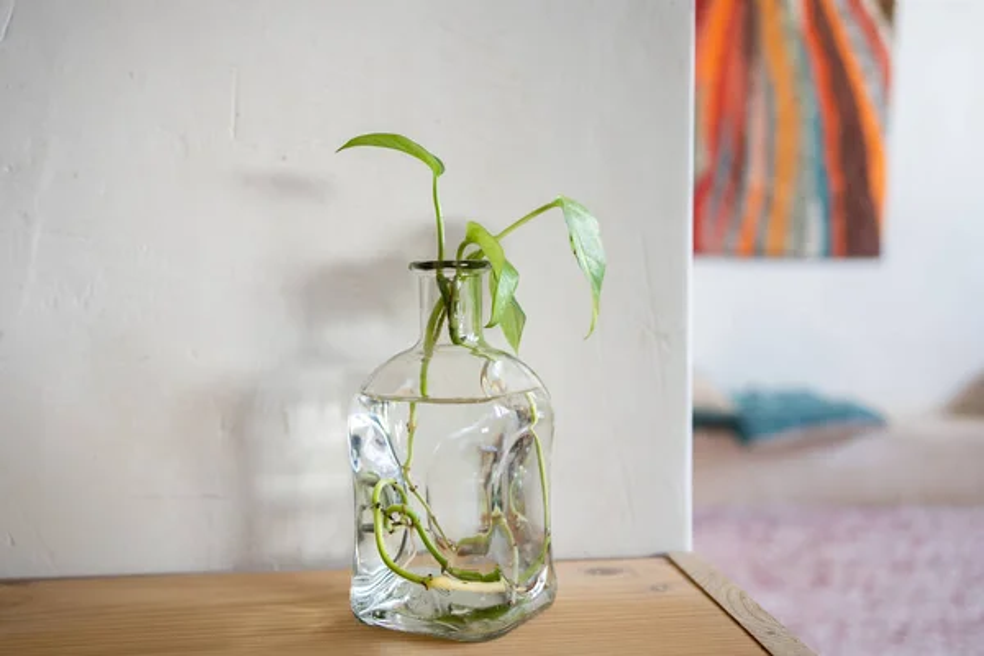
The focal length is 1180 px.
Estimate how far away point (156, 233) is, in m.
1.511
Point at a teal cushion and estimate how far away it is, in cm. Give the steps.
Pixel: (794, 412)
Endpoints: (737, 414), (879, 414)
Size in the image = 879 - 737 = 142 px
Physical size ~ 40.0 cm
Distance from the camera = focal length * physical size / size in the image = 1180 * 40.0 / 142 = 332.4 cm
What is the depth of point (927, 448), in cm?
327.8
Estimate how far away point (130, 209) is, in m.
1.506
